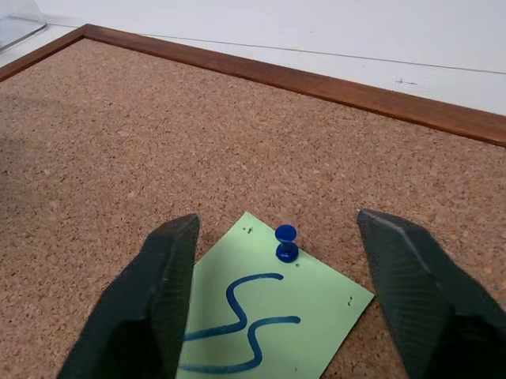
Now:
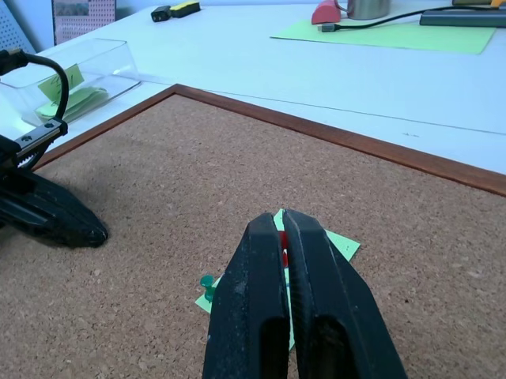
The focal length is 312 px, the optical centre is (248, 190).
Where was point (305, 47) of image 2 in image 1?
out of view
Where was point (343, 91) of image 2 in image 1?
[308, 24]
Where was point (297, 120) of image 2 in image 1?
[248, 63]
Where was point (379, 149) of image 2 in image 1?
[364, 98]
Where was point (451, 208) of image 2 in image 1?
[482, 183]
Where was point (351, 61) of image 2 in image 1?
out of view
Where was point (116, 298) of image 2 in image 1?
out of view
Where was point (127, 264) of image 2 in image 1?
out of view
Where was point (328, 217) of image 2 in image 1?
[297, 209]
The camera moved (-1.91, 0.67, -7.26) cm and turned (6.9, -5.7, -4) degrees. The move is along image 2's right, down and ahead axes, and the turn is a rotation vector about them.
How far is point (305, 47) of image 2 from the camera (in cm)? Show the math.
Same point in image 1: out of view, so can't triangulate
Depth ≈ 43.4 cm
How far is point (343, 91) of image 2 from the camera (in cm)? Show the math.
Same point in image 1: (308, 24)
Lens distortion: small
Corrected for the turn = (308, 24) rotated by (-6.9, 5.7, 4) degrees = (347, 71)
Parallax in y = 71 − 91 = -20 px
Pixels from centre = 71 − 190 = -119 px
Depth = (focal length × move down − pixels from centre × move ahead) / parallax = (312 × 0.67 − (-119) × (-7.26)) / (-20) = (209.04 − 863.94) / (-20) = -654.9 / (-20) = 32.7 cm
